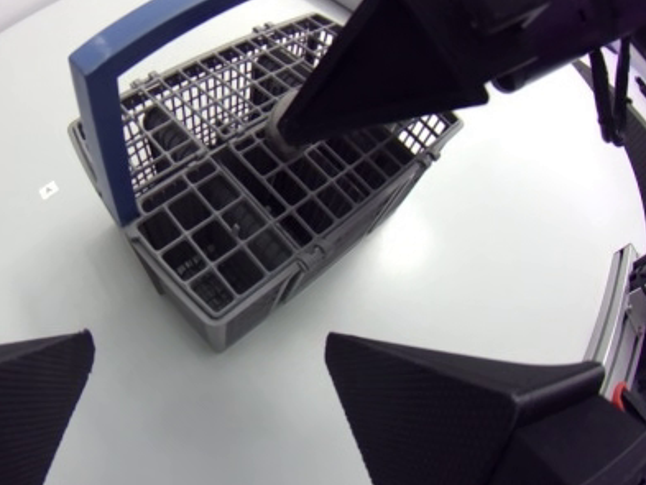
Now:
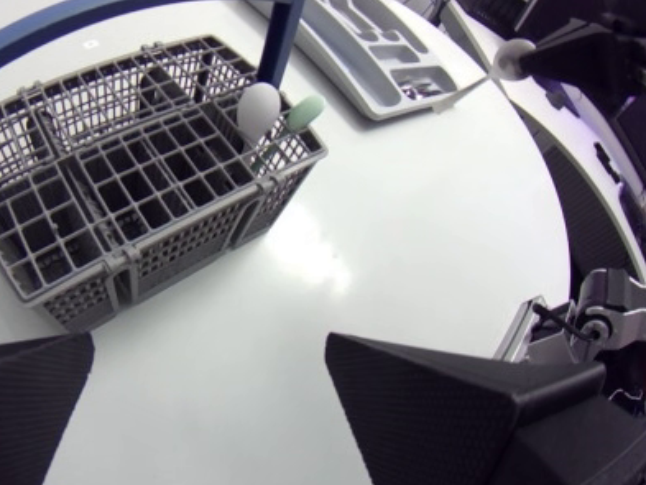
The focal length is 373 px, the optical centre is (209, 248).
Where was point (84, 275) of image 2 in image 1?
[279, 278]
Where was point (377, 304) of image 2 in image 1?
[502, 271]
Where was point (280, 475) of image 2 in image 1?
hidden
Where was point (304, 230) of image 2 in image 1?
[428, 205]
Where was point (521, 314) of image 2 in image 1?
[616, 266]
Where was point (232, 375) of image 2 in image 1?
hidden
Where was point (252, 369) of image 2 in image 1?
hidden
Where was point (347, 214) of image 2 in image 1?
[461, 183]
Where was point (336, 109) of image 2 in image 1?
hidden
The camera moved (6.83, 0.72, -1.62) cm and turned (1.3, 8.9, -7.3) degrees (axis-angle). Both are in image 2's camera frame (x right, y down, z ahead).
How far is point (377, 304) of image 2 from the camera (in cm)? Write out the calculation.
Same point in image 1: (502, 271)
Lens distortion: too large to triangulate
Depth by eye ~ 33.7 cm
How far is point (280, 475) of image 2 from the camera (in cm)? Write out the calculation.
Same point in image 1: hidden, so can't triangulate
Depth by eye ~ 25.9 cm
